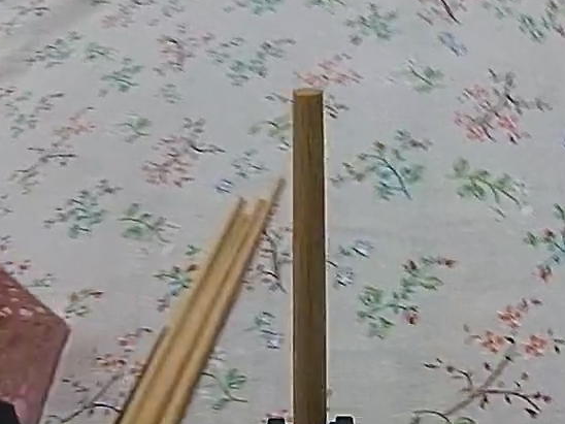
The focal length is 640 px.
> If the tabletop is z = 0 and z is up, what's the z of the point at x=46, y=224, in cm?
0.0 cm
